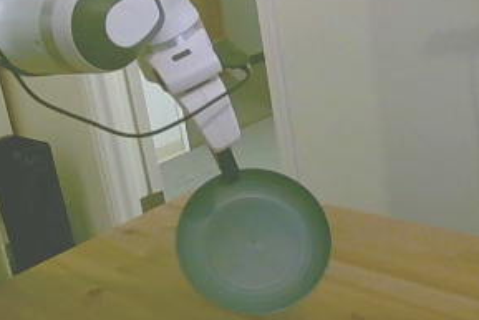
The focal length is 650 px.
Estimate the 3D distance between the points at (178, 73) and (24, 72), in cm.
16.8
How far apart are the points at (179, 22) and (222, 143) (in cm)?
14.1
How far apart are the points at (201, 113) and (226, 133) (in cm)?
3.7
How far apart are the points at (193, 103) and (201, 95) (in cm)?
1.3
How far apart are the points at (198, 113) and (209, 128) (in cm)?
2.1
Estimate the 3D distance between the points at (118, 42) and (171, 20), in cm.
9.1
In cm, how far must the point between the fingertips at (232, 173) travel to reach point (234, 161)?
2.5
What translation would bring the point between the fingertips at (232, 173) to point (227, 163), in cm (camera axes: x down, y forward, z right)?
-1.5, -2.2, -0.4
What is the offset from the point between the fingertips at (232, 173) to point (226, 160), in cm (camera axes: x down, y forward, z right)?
-2.0, -2.6, -0.5
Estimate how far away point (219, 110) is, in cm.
70.1
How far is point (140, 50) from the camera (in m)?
0.650
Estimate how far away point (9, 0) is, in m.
0.664
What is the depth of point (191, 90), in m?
0.698
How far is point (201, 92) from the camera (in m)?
0.696
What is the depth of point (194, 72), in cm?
68.7
